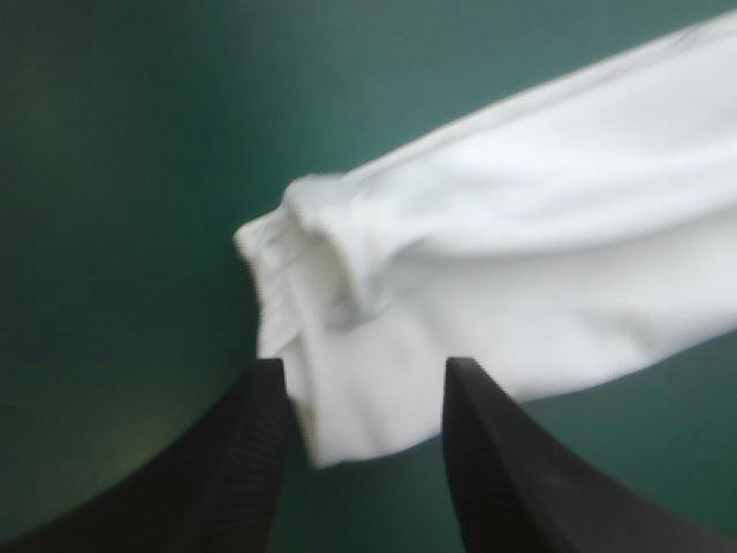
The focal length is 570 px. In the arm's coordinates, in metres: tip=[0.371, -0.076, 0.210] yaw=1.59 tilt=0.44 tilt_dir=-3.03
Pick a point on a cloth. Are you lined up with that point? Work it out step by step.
Cloth: pixel (602, 201)
Going straight down, the gripper lands at: (381, 343)
Offset right in the image: about 0.095 m
Offset up in the image: about 0.058 m
Image right, in the arm's axes = (cos(yaw), sin(yaw)) = (cos(1.59), sin(1.59)) = (-0.019, 1.000)
Image up, in the arm's axes = (-sin(yaw), cos(yaw)) = (-1.000, -0.019)
Move = offset right * image right + offset up * image up = 0.095 * (-0.019, 1.000) + 0.058 * (-1.000, -0.019) = (-0.060, 0.094) m
New position = tip + move = (0.371, -0.076) + (-0.060, 0.094) = (0.311, 0.018) m
Length of the move = sqrt((-0.060)^2 + 0.094^2) = 0.112 m
Lined up (within 0.02 m)? 0.112 >= 0.02, so no
